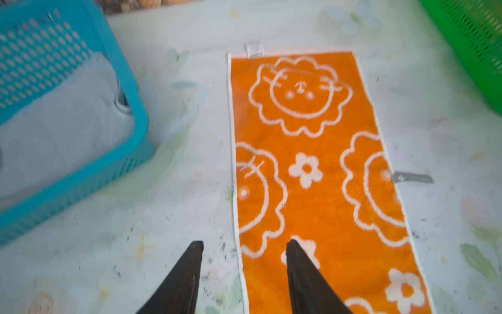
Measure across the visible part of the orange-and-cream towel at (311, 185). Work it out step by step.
Real span ≈ 24.0 cm
Edge pixels: (234, 188), (391, 182)
Apparent span = √((391 − 234)² + (188 − 182)²) = 157 px
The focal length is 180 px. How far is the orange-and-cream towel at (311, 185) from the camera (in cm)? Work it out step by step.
Depth = focal length × real span ÷ apparent span = 180 × 24.0 ÷ 157 = 27.5 cm
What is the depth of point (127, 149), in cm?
17.3
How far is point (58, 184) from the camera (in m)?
0.164
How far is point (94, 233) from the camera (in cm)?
25.0
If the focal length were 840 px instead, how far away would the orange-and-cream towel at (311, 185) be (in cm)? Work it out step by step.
Depth = focal length × real span ÷ apparent span = 840 × 24.0 ÷ 157 = 128.4 cm
